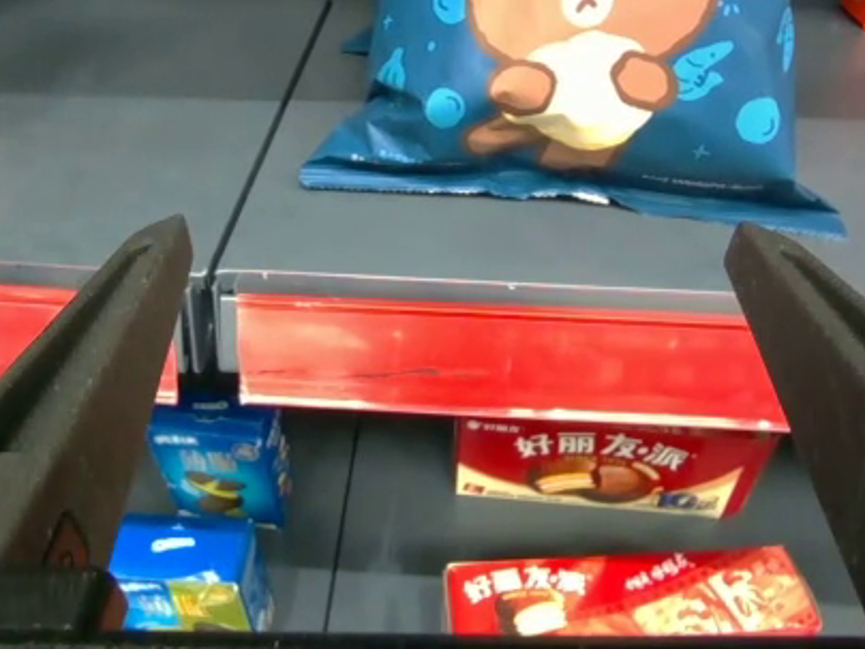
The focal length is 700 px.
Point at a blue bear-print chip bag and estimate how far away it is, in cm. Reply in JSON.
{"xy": [581, 41], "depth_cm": 24.9}
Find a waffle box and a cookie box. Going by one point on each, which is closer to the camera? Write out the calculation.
Waffle box: at (628, 468), depth ≈ 59.4 cm
Cookie box: at (662, 594), depth ≈ 46.6 cm
Depths: 46.6 < 59.4
Closer: cookie box
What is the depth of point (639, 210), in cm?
28.7
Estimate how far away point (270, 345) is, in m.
0.25
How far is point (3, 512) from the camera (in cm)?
6.8
